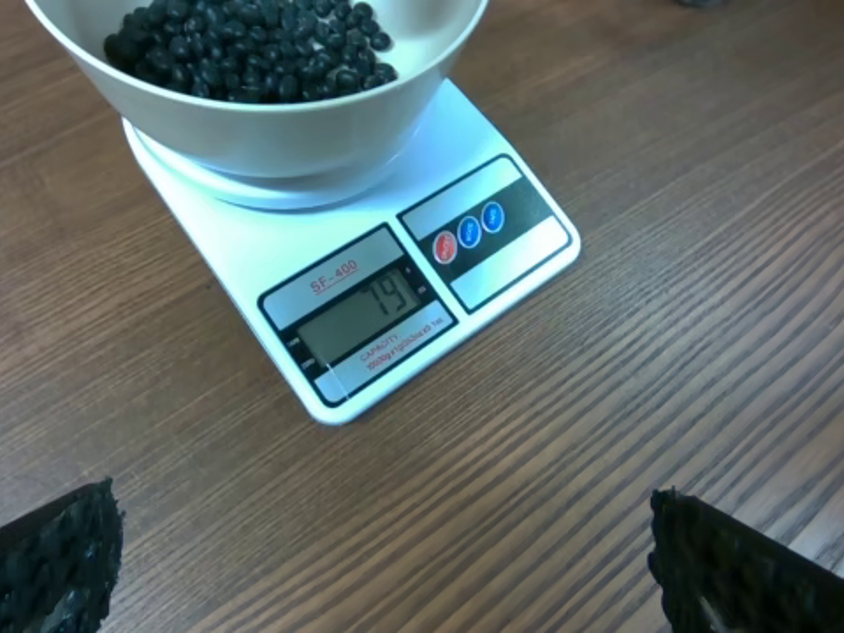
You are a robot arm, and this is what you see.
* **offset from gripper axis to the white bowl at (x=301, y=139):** 0.032 meters left; 0.042 meters up
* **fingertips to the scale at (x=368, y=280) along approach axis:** 0.157 meters
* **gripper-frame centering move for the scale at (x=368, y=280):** 0.013 meters left; 0.021 meters down
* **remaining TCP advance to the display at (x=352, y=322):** 0.143 meters
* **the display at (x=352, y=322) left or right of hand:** Left
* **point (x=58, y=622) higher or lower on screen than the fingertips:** Lower
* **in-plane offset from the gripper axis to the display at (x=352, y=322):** 0.019 meters left; 0.035 meters down
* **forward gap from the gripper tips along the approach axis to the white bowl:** 0.124 meters
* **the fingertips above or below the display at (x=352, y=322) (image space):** Below
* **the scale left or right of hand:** Left
